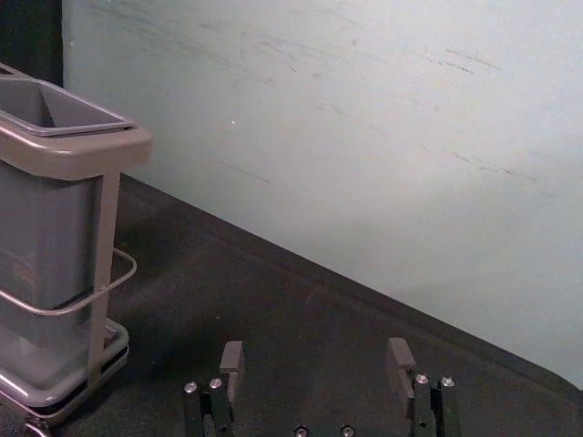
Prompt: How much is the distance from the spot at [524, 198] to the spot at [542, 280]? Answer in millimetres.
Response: 165 mm.

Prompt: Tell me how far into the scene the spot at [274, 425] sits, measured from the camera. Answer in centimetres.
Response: 24.4 cm.

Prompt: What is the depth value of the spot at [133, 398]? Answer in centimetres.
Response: 22.7 cm.

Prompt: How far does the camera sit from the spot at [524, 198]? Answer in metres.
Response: 0.608 m.

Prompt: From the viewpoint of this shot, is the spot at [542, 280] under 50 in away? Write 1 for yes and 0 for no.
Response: 1

